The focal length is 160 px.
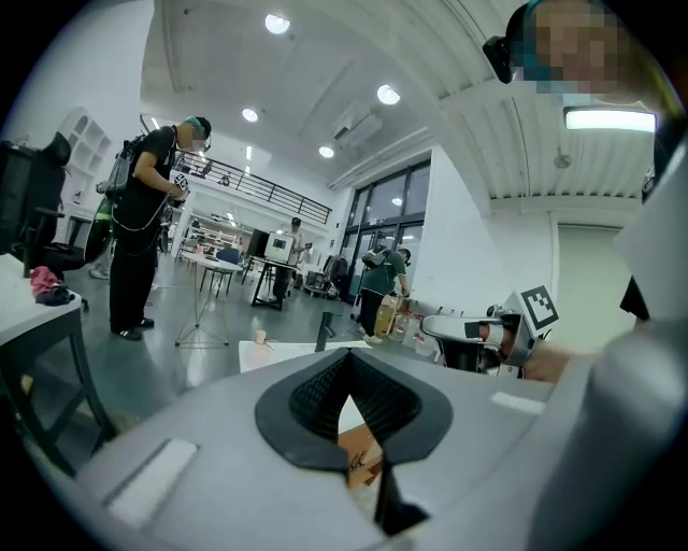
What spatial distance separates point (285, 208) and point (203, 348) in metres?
5.631

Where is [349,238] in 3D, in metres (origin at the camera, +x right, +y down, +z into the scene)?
(0.160, -1.167, 5.658)

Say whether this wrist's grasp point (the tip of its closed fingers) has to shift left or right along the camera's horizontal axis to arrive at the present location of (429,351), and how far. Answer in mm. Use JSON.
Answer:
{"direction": "right", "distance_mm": 1159}

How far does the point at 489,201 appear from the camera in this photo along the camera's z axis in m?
1.887

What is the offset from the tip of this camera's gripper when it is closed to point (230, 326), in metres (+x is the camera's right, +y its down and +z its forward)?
(-1.184, 0.515, 1.303)

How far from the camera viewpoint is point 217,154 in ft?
14.010

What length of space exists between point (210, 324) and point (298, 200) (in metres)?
5.763

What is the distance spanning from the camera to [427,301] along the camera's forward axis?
2691mm

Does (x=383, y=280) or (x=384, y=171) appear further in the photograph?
(x=384, y=171)

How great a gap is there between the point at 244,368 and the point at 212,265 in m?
0.916

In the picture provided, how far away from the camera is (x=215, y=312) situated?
5.130 feet

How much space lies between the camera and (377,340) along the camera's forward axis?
84.55 inches

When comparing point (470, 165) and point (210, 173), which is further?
point (210, 173)

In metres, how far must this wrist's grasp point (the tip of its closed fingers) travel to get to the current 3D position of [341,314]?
3.315

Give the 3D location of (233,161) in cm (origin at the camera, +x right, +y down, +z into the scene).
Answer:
(-415.3, -407.6, 464.9)

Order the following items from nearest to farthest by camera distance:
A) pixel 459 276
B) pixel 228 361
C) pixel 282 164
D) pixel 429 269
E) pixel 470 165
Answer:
pixel 228 361, pixel 470 165, pixel 459 276, pixel 429 269, pixel 282 164

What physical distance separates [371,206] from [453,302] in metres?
3.990

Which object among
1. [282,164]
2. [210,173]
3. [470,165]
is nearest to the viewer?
[470,165]

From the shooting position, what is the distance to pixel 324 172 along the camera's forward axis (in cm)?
628.3

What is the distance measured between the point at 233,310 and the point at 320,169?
6.434 m

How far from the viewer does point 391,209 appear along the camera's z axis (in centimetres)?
434.6

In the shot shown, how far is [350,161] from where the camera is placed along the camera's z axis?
537.5cm

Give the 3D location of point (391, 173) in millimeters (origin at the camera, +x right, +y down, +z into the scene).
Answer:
(1447, -3042, 4512)

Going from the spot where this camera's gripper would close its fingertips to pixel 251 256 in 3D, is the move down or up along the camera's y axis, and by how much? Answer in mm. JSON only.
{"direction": "up", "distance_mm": 298}

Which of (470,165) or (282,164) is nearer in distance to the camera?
(470,165)

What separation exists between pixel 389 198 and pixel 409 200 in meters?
0.775

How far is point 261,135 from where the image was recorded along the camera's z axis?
450.7cm
